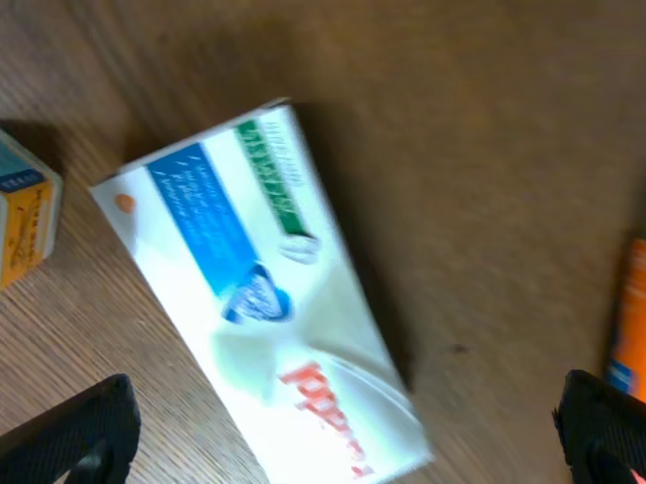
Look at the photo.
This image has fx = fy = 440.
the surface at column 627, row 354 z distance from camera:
156 mm
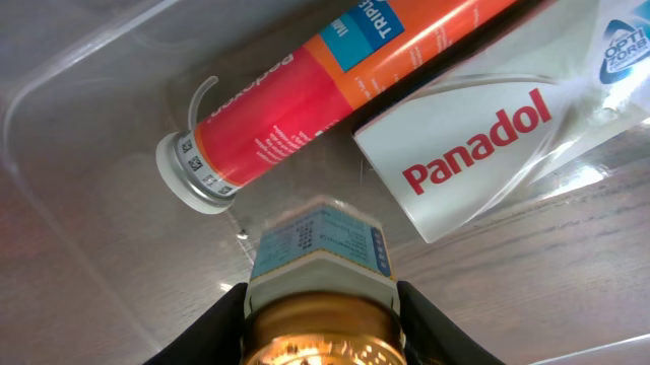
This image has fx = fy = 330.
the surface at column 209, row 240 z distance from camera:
166 mm
